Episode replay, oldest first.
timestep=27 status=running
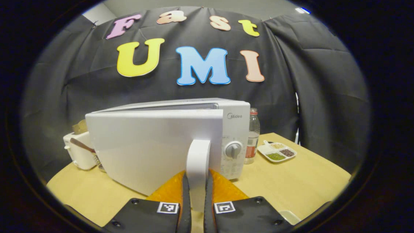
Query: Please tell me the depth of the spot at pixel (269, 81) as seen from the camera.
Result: Approx. 0.825 m
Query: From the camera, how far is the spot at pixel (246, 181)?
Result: Approx. 0.322 m
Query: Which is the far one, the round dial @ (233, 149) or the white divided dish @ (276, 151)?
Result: The white divided dish
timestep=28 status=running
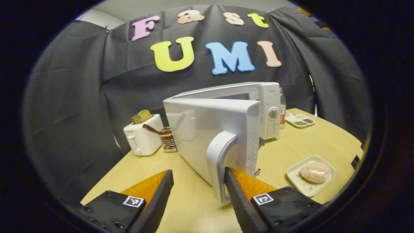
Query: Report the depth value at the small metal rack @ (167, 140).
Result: Approx. 0.507 m
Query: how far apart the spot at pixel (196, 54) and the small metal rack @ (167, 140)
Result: Approx. 0.727 m
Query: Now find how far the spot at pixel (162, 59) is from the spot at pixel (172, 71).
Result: Approx. 0.150 m
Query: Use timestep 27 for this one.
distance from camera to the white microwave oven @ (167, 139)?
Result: Approx. 0.140 m
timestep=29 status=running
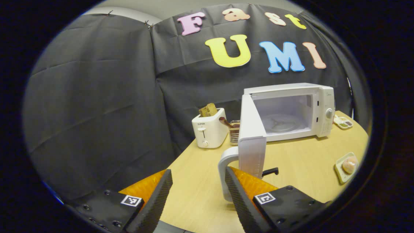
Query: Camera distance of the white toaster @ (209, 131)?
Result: Approx. 0.544 m
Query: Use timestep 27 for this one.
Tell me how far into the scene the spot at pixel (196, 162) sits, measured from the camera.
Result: Approx. 0.112 m
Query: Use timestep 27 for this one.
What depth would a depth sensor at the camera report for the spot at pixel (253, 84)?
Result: Approx. 0.797 m
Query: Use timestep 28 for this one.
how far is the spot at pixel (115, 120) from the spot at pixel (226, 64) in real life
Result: Approx. 1.016 m
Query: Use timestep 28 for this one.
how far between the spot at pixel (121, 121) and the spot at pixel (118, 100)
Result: Approx. 0.188 m
